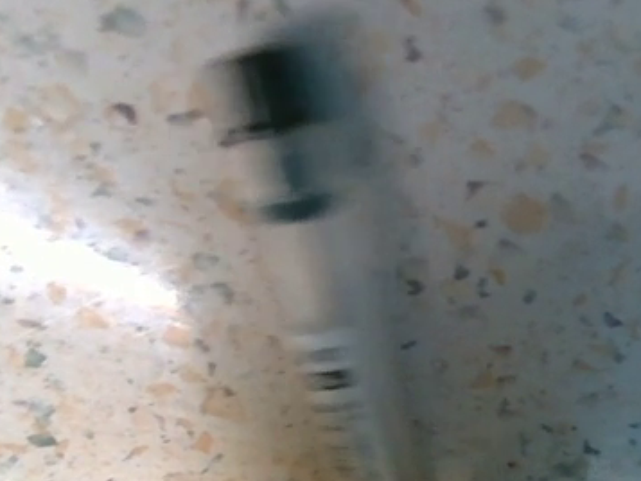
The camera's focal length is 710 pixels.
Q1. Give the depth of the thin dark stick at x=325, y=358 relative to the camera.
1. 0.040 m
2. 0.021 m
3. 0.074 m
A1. 3. 0.074 m

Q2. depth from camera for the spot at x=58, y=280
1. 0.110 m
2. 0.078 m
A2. 2. 0.078 m

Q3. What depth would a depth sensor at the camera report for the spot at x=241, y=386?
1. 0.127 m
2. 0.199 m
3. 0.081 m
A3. 3. 0.081 m

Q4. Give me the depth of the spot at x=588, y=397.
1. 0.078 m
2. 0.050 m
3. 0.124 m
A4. 1. 0.078 m

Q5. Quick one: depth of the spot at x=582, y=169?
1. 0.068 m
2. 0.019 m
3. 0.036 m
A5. 1. 0.068 m

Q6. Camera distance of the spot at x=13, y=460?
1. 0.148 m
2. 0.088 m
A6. 2. 0.088 m

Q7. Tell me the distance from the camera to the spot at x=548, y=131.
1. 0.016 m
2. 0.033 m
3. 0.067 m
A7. 3. 0.067 m

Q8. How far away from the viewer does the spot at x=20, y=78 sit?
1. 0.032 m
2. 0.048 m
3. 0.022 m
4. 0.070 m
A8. 4. 0.070 m

